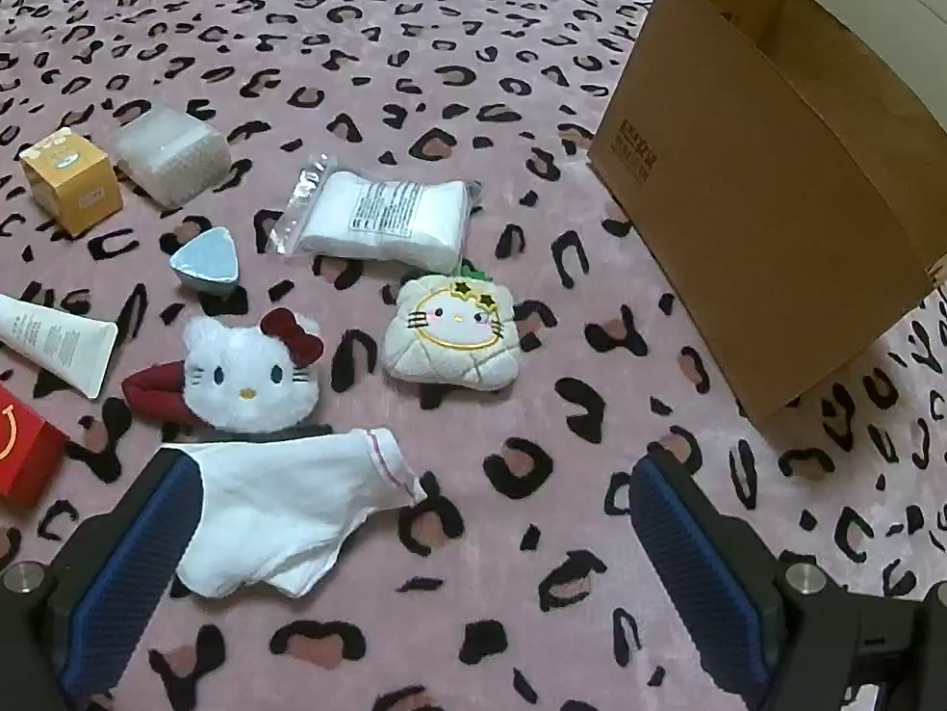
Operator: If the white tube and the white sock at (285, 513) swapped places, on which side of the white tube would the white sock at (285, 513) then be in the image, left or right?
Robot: Left.
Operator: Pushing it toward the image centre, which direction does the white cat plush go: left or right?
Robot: Right.
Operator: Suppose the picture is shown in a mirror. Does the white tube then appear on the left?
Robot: No.
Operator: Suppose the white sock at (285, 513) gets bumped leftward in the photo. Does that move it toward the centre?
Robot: No.
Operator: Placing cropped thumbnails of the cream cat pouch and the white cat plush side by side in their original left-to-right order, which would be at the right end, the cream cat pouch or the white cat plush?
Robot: The cream cat pouch.
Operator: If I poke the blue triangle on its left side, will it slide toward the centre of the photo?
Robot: Yes.
